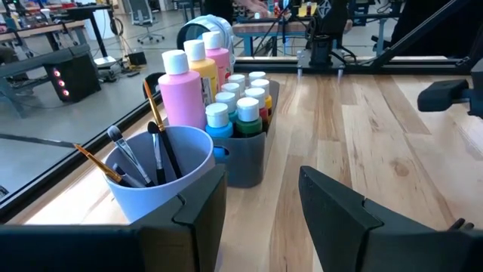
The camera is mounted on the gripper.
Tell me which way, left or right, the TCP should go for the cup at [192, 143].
Left
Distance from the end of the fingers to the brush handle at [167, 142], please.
Approx. 11.7 centimetres
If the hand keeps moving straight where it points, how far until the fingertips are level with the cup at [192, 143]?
Approx. 9.1 centimetres
